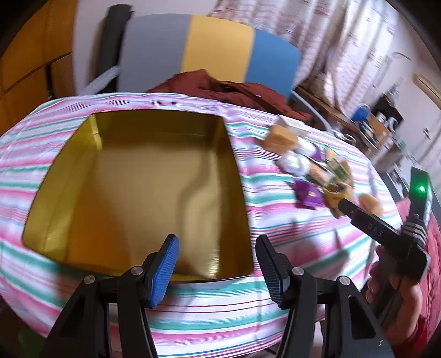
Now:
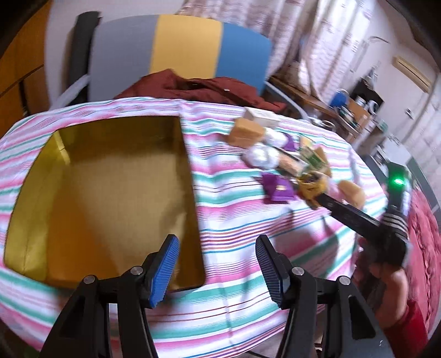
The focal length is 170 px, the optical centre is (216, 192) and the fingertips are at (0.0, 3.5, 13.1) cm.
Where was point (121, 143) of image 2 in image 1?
[159, 135]
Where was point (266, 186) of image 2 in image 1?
[298, 192]
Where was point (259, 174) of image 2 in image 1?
[292, 180]
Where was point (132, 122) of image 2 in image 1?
[173, 116]
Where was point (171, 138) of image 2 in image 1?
[211, 137]
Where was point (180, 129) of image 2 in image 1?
[224, 130]
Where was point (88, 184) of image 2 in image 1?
[120, 172]
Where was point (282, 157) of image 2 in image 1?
[312, 166]
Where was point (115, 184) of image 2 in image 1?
[149, 174]
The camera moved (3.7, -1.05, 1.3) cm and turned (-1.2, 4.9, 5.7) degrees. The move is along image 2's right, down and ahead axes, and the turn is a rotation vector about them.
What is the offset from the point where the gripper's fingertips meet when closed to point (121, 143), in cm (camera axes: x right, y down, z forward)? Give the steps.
In image 1: (159, 135)
Lens distortion: too large to triangulate
Depth by eye ≈ 27.9 cm
Right of the camera ≈ -18.3 cm
Down from the camera ≈ -9.5 cm
From the fingertips = (right, down, depth) − fingertips = (-18.3, -9.5, 27.9) − (0.0, 3.5, 13.1) = (-18.3, -13.0, 14.8) cm
Is that point where the fingertips would close? no
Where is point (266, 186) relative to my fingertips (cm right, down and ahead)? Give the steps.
In image 1: (298, 192)
Lens distortion: too large to triangulate
Depth by eye ≈ 29.1 cm
Right of the camera ≈ 8.7 cm
Down from the camera ≈ -1.1 cm
From the fingertips = (right, down, depth) − fingertips = (8.7, -1.1, 29.1) − (0.0, 3.5, 13.1) = (8.7, -4.6, 16.0) cm
Is that point where the fingertips would close? no
